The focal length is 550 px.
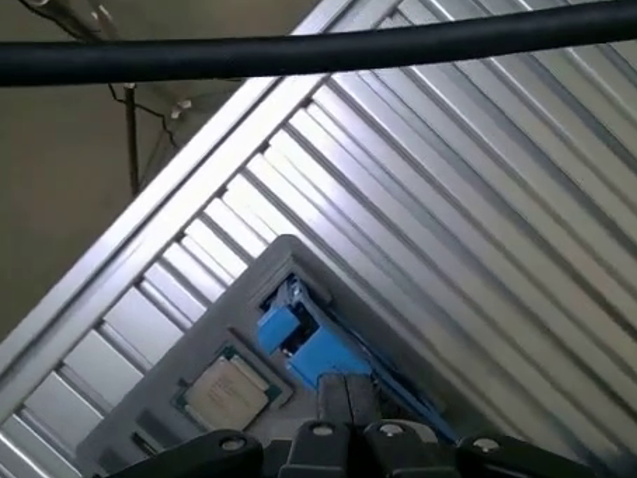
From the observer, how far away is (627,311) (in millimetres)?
372

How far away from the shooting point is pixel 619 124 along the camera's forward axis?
0.366m

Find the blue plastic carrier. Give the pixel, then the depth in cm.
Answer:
[303,332], 20.7 cm

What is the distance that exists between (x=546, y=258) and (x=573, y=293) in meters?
0.030

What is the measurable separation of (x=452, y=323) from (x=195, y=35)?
1.018 m

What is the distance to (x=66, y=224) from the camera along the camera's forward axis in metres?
1.176

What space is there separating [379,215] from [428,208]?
0.106 feet

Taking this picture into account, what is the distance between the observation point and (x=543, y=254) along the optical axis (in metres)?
0.369

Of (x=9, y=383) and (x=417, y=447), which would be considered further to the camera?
(x=9, y=383)

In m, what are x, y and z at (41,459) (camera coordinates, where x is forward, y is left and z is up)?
(0.362, 0.186, -0.148)

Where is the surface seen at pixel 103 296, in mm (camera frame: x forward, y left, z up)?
(359, 142, -38)

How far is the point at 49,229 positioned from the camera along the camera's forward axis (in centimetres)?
117.6

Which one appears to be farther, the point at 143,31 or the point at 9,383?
the point at 143,31

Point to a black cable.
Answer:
(303, 45)

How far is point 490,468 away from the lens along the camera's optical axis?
0.328 ft

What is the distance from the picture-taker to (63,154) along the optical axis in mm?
1176

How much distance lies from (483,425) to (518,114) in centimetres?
20.8

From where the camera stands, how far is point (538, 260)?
1.209ft

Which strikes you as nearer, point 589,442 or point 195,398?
point 195,398
